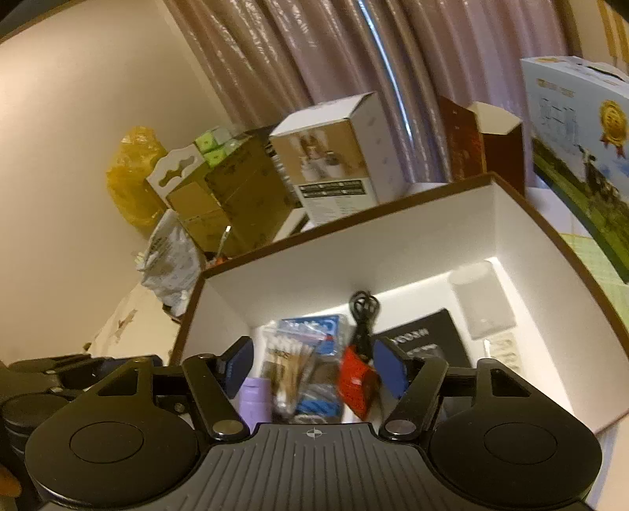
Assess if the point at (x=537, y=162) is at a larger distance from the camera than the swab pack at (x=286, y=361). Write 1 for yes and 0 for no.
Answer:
1
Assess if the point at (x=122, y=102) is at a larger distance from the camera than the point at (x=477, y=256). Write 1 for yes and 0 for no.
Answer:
1
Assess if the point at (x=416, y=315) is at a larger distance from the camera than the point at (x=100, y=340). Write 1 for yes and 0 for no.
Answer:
0
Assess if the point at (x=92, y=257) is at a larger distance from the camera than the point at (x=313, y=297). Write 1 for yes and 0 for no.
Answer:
1
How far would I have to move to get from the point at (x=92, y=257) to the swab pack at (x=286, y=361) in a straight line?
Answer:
Straight line: 144.9 centimeters.
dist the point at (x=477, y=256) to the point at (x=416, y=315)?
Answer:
Roughly 10.5 centimeters in a straight line.
